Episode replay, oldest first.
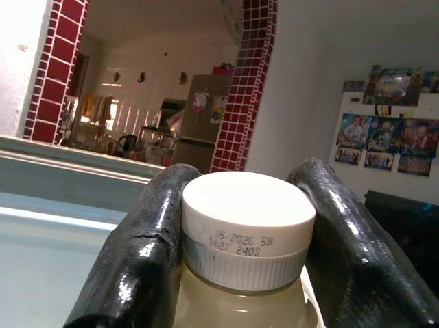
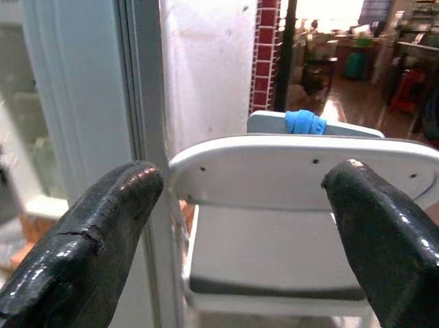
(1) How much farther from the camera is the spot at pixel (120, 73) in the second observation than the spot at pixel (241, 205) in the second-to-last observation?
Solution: 0.162 m.
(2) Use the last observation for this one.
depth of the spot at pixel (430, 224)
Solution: 0.063 m.
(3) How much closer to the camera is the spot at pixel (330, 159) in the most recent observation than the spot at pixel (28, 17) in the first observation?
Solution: 0.339 m.
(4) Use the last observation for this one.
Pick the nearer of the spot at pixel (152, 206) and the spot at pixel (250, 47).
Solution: The spot at pixel (152, 206).
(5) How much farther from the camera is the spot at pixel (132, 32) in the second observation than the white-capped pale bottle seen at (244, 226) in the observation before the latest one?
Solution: 0.156 m.
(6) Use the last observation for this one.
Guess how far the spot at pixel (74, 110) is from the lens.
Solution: 0.252 m.
